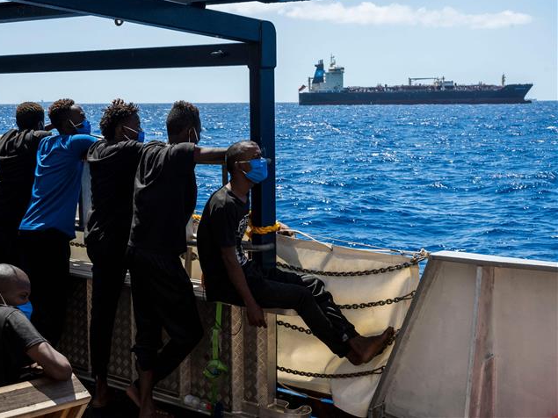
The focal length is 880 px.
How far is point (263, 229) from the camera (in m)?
5.52
